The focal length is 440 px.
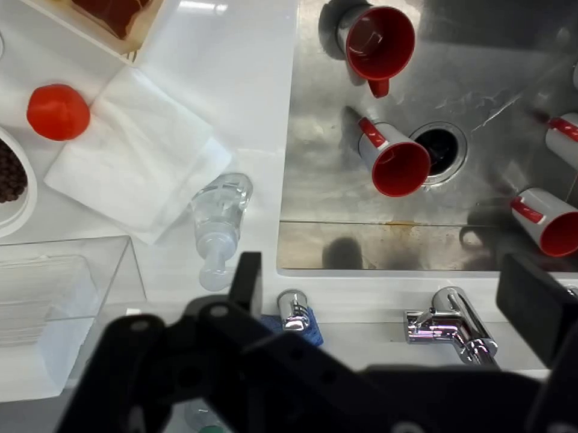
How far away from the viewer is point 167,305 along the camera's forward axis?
2.142 ft

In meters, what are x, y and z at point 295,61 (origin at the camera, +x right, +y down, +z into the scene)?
(0.010, -0.228, 0.650)

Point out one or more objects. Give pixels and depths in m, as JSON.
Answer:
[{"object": "lever", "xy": [427, 329], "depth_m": 0.621}, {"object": "steel sink", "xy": [341, 205], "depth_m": 0.792}]

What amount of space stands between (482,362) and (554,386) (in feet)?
1.875

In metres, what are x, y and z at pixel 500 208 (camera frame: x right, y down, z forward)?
(0.399, -0.015, 0.827)

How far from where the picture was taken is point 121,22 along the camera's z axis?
45.7 centimetres

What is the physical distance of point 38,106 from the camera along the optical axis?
0.457 m

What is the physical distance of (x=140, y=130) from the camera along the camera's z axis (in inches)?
19.96

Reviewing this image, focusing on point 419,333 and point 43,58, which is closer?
point 43,58

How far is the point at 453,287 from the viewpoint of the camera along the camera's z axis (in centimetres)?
68.2

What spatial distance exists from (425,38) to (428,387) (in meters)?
0.662

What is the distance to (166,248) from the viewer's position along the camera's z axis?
0.603m

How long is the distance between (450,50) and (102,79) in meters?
0.495

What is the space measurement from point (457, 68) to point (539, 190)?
291mm

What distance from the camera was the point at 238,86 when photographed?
503 mm

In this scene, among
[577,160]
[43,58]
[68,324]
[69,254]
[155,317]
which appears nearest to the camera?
[155,317]

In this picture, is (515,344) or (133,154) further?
(515,344)

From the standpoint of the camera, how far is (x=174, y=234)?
593 mm
